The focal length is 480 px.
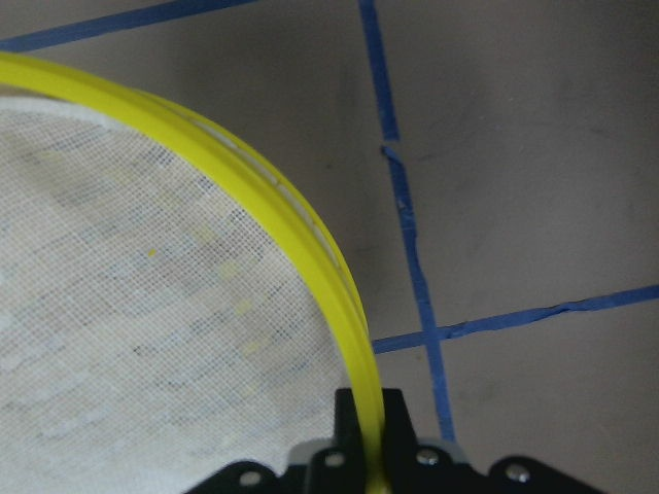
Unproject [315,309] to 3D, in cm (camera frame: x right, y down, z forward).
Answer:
(-0.5, 2.0, 15.3)

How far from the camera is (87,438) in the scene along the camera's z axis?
0.17 meters

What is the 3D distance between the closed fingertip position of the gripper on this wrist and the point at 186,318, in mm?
69

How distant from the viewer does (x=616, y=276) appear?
0.32 metres

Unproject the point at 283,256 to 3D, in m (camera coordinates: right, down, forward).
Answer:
(-0.015, 0.003, 0.150)

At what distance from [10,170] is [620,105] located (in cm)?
32.7

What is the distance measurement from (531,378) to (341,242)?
0.17m

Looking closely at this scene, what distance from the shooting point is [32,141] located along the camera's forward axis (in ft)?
0.45

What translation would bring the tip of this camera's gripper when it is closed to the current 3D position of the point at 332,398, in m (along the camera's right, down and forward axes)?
(-0.012, -0.006, 0.001)

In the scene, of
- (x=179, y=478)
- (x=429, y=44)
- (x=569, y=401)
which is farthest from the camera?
(x=569, y=401)

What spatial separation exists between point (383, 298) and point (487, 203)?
9.3cm

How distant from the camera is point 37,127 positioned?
13.5cm

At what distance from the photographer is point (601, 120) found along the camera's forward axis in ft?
0.99

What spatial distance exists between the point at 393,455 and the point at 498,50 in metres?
0.26

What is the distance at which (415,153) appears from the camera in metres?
0.31

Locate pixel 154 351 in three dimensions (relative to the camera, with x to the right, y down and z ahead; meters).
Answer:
(-0.060, 0.036, 0.163)

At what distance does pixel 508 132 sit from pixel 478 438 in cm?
21.4

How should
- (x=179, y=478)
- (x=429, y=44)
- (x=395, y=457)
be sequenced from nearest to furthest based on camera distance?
(x=395, y=457) → (x=179, y=478) → (x=429, y=44)

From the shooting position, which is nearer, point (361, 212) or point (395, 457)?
point (395, 457)

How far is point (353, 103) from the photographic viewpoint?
30.1cm

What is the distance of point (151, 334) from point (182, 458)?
5.0cm

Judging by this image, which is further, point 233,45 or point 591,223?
point 591,223

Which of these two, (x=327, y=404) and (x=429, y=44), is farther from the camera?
(x=429, y=44)

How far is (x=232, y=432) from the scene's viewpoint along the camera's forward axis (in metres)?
0.17

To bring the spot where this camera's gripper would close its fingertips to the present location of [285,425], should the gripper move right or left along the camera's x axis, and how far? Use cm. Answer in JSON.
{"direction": "left", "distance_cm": 2.8}

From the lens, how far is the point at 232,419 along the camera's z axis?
17.0 cm

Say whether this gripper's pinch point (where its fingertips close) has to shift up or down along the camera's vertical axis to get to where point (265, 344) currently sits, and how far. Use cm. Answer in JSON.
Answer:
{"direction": "up", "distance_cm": 2.5}
